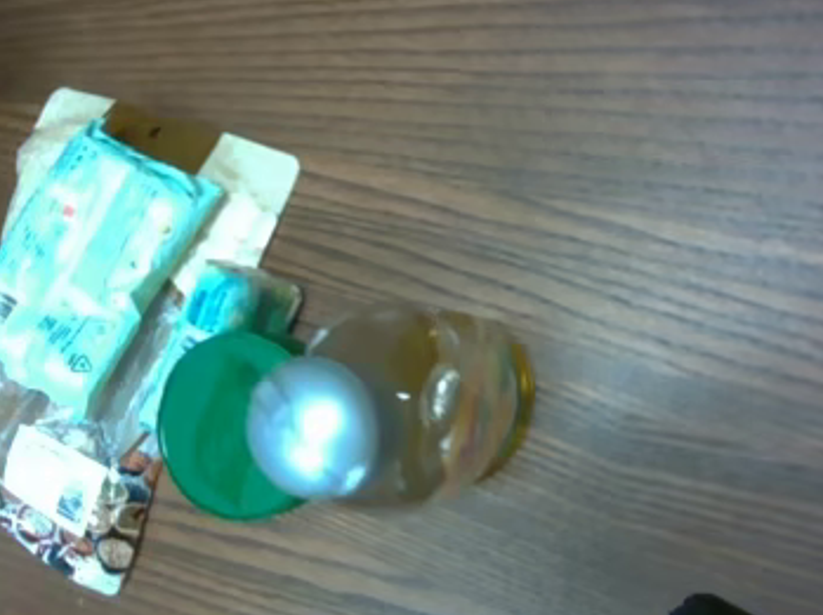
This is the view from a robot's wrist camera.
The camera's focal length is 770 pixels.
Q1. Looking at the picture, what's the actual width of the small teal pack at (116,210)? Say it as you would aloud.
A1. three inches

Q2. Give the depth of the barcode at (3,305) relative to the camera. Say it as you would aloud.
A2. fourteen inches

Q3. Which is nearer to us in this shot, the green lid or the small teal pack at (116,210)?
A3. the green lid

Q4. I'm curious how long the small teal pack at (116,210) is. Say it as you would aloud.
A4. five inches

